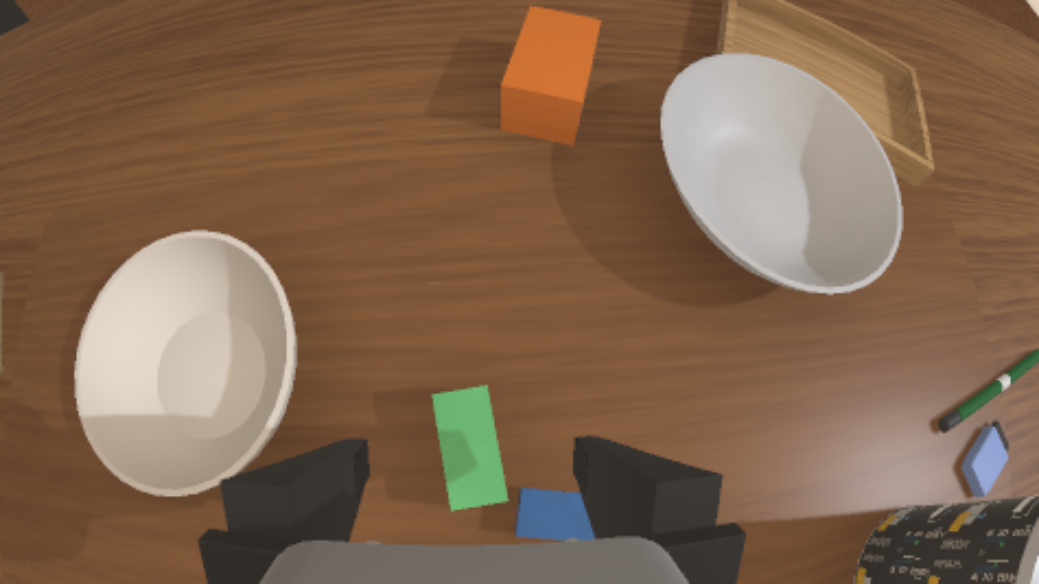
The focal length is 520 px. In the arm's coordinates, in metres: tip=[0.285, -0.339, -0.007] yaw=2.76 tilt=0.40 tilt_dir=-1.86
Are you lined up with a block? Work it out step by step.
Block: at (469, 447)
Where the gripper would land: (474, 462)
Offset right in the picture ≈ -0.001 m
Offset up in the picture ≈ 0.006 m
Picture right, in the arm's axes = (cos(yaw), sin(yaw)) = (cos(2.76), sin(2.76)) = (-0.928, 0.372)
Picture up, in the arm's axes = (-sin(yaw), cos(yaw)) = (-0.372, -0.928)
Move = offset right · picture right + offset up · picture up = -0.001 · (-0.928, 0.372) + 0.006 · (-0.372, -0.928) = (-0.001, -0.006) m
Goal = tip + move = (0.285, -0.339) + (-0.001, -0.006) = (0.284, -0.345) m
Length of the move = √((-0.001)² + (-0.006)²) = 0.006 m
Lined up (within 0.02 m)? 0.006 < 0.02, so yes
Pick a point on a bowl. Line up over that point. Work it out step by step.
Bowl: at (184, 364)
Where the gripper would land: (474, 462)
Offset right in the picture ≈ -0.143 m
Offset up in the picture ≈ 0.043 m
Picture right, in the arm's axes = (cos(yaw), sin(yaw)) = (cos(2.76), sin(2.76)) = (-0.928, 0.372)
Picture up, in the arm's axes = (-sin(yaw), cos(yaw)) = (-0.372, -0.928)
Move = offset right · picture right + offset up · picture up = -0.143 · (-0.928, 0.372) + 0.043 · (-0.372, -0.928) = (0.117, -0.093) m
Goal = tip + move = (0.285, -0.339) + (0.117, -0.093) = (0.402, -0.432) m
Length of the move = √(0.117² + (-0.093)²) = 0.149 m
Lined up before the move (within 0.02 m)? 0.149 ≥ 0.02, so no
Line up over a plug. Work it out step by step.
Plug: at (985, 460)
Where the gripper would land: (474, 462)
Offset right in the picture ≈ 0.293 m
Offset up in the picture ≈ -0.037 m
Picture right, in the arm's axes = (cos(yaw), sin(yaw)) = (cos(2.76), sin(2.76)) = (-0.928, 0.372)
Picture up, in the arm's axes = (-sin(yaw), cos(yaw)) = (-0.372, -0.928)
Move = offset right · picture right + offset up · picture up = 0.293 · (-0.928, 0.372) + (-0.037) · (-0.372, -0.928) = (-0.258, 0.143) m
Goal = tip + move = (0.285, -0.339) + (-0.258, 0.143) = (0.027, -0.196) m
Length of the move = √((-0.258)² + 0.143²) = 0.295 m
Lined up before the move (within 0.02 m)? 0.295 ≥ 0.02, so no
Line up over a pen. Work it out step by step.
Pen: at (989, 392)
Where the gripper would land: (474, 462)
Offset right in the picture ≈ 0.309 m
Offset up in the picture ≈ 0.002 m
Picture right, in the arm's axes = (cos(yaw), sin(yaw)) = (cos(2.76), sin(2.76)) = (-0.928, 0.372)
Picture up, in the arm's axes = (-sin(yaw), cos(yaw)) = (-0.372, -0.928)
Move = offset right · picture right + offset up · picture up = 0.309 · (-0.928, 0.372) + 0.002 · (-0.372, -0.928) = (-0.287, 0.113) m
Goal = tip + move = (0.285, -0.339) + (-0.287, 0.113) = (-0.002, -0.226) m
Length of the move = √((-0.287)² + 0.113²) = 0.308 m
Lined up before the move (within 0.02 m)? 0.308 ≥ 0.02, so no
